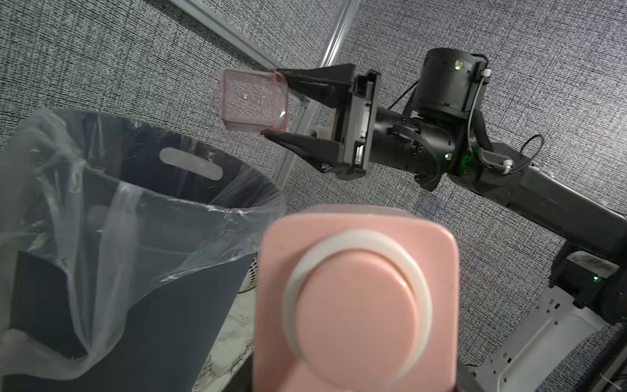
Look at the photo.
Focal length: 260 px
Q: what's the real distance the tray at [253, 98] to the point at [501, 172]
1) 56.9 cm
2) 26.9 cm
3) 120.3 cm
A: 2
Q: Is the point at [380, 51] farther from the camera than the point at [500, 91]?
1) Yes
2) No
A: 1
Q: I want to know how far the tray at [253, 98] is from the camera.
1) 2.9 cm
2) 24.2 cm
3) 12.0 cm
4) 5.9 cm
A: 2
